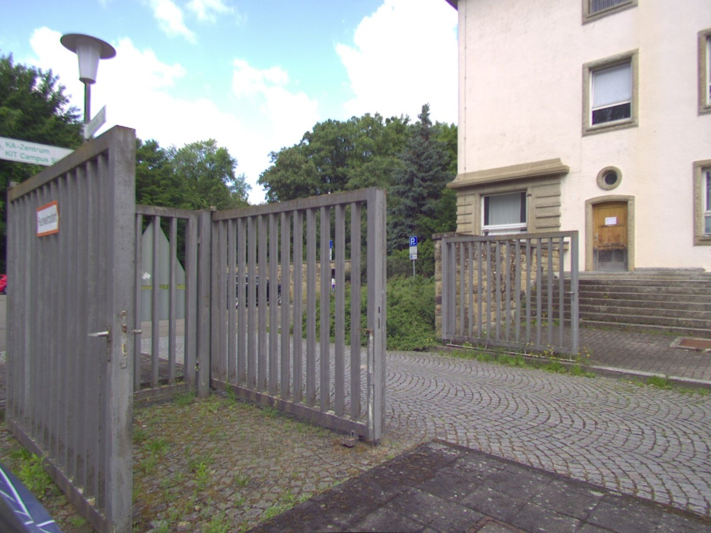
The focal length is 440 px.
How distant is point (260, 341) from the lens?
447 inches

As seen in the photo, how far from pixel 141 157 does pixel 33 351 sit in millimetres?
8949

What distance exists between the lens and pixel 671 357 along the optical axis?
7617 millimetres

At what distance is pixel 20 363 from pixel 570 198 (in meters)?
14.7

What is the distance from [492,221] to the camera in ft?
54.7

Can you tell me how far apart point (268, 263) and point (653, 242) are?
1231 centimetres

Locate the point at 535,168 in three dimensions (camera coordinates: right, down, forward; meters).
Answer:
(6.06, -3.20, 14.83)

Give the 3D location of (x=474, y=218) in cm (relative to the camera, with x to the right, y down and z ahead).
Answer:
(445, -173, 1648)

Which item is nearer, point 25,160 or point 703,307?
point 25,160

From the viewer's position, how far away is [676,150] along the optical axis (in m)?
12.3

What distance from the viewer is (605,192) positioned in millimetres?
13527

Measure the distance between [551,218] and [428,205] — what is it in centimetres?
965

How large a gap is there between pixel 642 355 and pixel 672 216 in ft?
21.8

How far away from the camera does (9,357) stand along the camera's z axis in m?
8.33

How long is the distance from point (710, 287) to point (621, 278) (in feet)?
8.01

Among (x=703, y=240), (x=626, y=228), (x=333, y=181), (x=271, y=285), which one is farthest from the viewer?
(x=333, y=181)

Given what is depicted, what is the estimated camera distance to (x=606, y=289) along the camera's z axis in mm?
11572

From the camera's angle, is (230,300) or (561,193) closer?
(230,300)

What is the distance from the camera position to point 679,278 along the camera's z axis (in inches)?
462

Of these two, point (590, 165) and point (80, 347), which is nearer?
point (80, 347)

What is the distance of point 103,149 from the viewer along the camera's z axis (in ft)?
7.25

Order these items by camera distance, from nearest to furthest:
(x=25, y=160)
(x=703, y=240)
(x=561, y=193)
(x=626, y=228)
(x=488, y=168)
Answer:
(x=25, y=160)
(x=703, y=240)
(x=626, y=228)
(x=561, y=193)
(x=488, y=168)

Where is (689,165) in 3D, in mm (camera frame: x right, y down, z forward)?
(9201, -2694, 12119)
